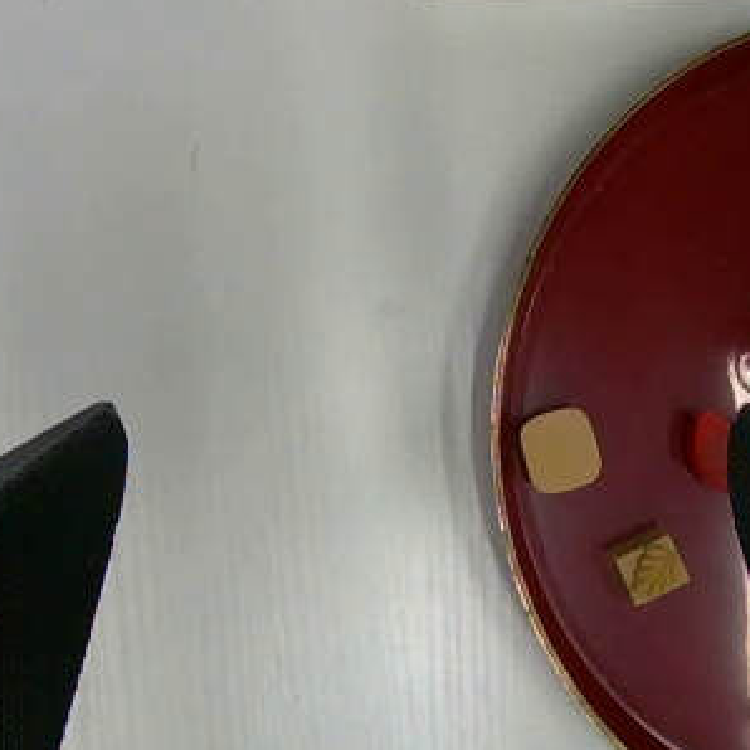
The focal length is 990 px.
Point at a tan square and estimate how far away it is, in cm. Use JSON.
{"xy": [559, 439], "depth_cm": 33.9}
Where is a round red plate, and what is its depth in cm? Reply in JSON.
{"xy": [733, 237], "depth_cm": 36.0}
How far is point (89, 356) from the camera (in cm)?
33.5
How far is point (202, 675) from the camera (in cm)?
33.3
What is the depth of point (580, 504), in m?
0.347
